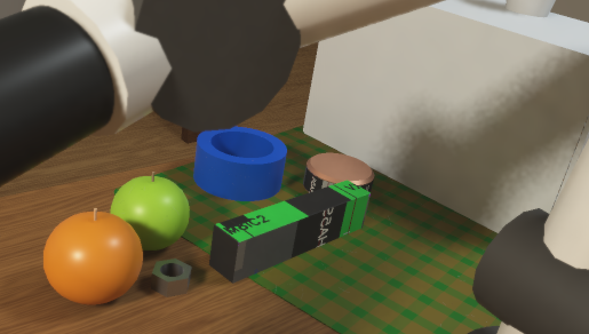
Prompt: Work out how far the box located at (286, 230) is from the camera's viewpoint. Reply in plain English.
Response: Maybe 615 mm.

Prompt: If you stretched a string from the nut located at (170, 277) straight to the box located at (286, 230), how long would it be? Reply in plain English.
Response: Approximately 122 mm.

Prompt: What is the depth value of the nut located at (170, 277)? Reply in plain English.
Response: The nut located at (170, 277) sits about 556 mm away.

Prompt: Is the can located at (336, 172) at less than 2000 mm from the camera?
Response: yes

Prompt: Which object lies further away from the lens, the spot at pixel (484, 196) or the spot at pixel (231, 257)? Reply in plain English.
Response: The spot at pixel (484, 196), by depth.

